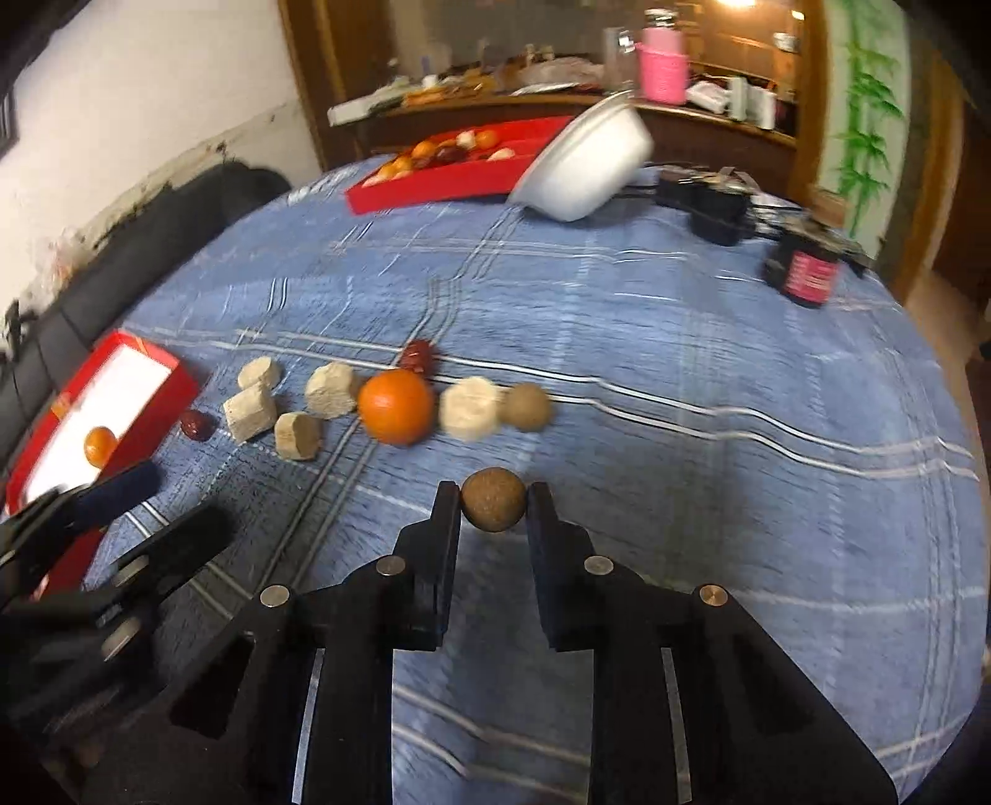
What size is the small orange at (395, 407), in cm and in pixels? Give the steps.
Physical span ≈ 3.4 cm
Edges: (357, 407), (434, 407)
Span in pixels = 434 - 357 = 77 px
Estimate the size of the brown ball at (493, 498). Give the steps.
Physical span ≈ 2.0 cm
Edges: (493, 467), (493, 532)
Span in pixels = 532 - 467 = 65 px
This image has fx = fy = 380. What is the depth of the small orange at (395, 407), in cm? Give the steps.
Depth = focal length · physical span / span in pixels = 380 · 3.4 / 77 = 16.8 cm
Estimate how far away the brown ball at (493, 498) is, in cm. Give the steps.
Depth = focal length · physical span / span in pixels = 380 · 2.0 / 65 = 11.7 cm
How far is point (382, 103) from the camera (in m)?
0.737
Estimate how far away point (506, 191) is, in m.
0.326
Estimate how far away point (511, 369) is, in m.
0.195
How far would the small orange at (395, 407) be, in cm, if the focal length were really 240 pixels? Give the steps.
Depth = focal length · physical span / span in pixels = 240 · 3.4 / 77 = 10.6 cm
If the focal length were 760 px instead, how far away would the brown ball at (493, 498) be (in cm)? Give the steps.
Depth = focal length · physical span / span in pixels = 760 · 2.0 / 65 = 23.4 cm
